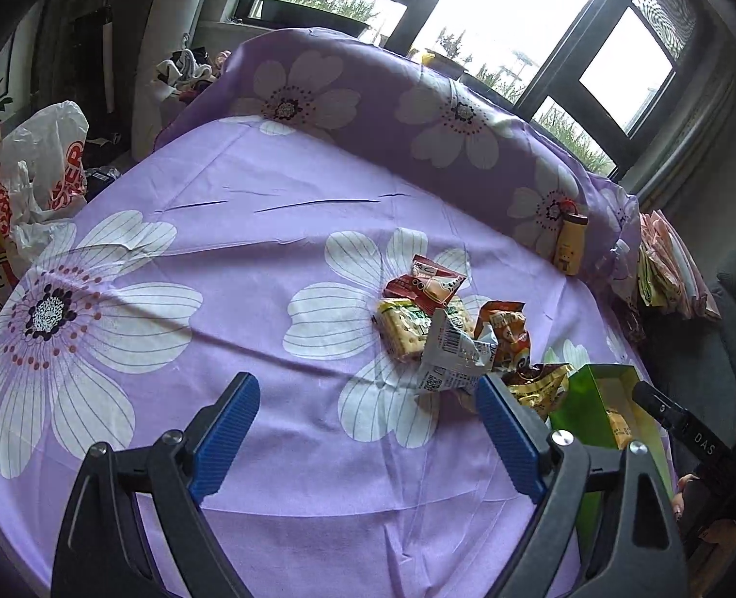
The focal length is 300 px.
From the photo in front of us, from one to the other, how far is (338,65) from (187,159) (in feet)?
1.061

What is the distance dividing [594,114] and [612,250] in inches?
34.93

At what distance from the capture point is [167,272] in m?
0.191

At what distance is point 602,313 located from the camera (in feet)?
1.828

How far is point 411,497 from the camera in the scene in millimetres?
171

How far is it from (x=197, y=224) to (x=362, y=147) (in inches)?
13.49

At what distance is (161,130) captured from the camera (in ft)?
1.158

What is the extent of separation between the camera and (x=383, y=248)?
0.320 meters

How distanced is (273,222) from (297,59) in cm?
37.6

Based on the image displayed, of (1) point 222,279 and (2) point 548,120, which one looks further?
(2) point 548,120

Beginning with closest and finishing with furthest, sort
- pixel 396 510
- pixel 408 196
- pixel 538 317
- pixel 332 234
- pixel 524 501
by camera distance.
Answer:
pixel 396 510 → pixel 524 501 → pixel 332 234 → pixel 538 317 → pixel 408 196

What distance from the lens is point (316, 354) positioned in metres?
0.217

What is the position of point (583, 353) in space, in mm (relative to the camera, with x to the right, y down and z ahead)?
(351, 91, 387)

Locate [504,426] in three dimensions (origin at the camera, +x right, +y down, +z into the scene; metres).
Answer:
(0.044, 0.042, 0.084)

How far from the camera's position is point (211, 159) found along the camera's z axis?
0.287 meters

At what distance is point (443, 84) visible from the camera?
0.449 metres

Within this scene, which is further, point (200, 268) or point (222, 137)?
point (222, 137)

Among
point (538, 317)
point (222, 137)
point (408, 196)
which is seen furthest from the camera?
point (408, 196)

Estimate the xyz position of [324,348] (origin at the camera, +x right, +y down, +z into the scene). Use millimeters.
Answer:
(-33, 38, 223)

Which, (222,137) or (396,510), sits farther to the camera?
(222,137)

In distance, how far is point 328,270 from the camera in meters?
0.272

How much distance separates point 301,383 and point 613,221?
2.599 ft
